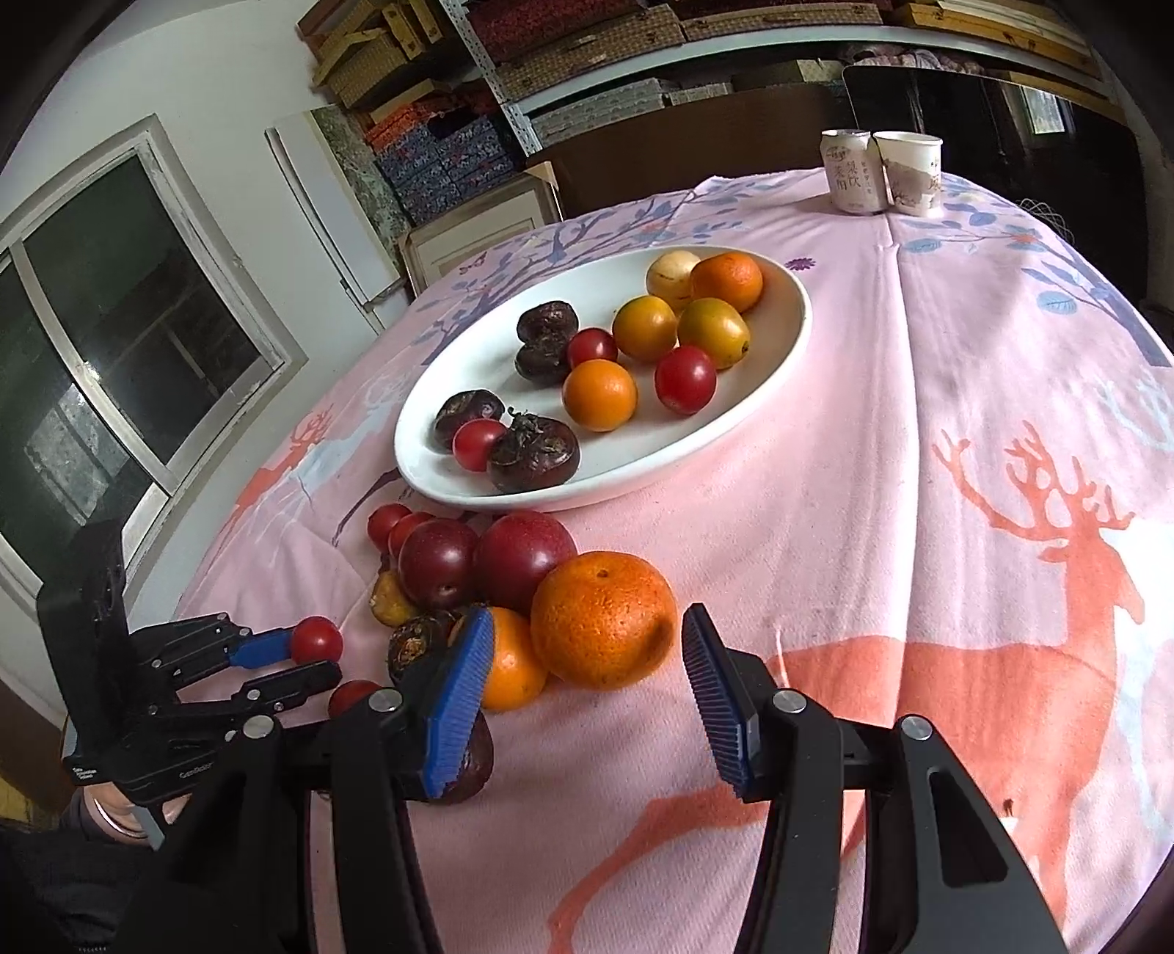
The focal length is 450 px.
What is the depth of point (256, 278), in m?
0.989
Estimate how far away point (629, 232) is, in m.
0.490
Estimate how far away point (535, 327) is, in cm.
28.2
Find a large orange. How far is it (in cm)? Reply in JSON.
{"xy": [604, 621], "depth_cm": 12.4}
